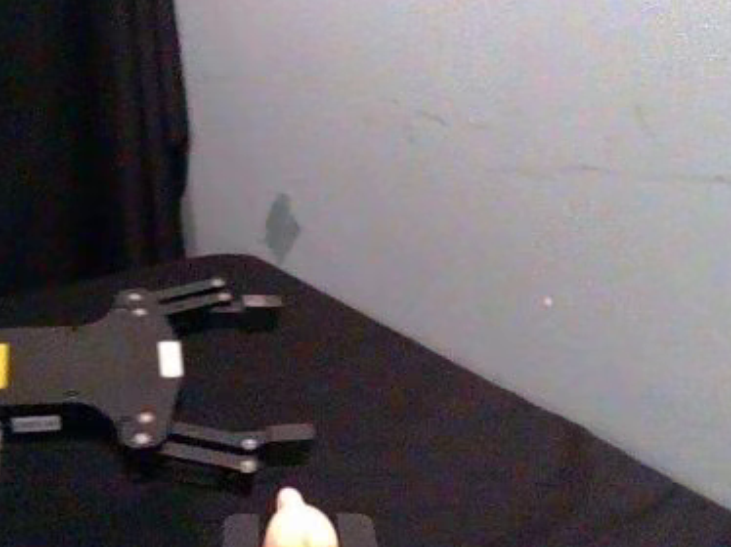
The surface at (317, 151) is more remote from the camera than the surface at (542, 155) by 20 centimetres.
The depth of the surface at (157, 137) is 89 centimetres.
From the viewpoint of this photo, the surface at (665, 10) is 43 centimetres away.
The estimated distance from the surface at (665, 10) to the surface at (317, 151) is 34 centimetres.
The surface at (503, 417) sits 53 centimetres from the camera.
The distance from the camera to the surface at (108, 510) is 43 centimetres.
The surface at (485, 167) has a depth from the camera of 55 centimetres.
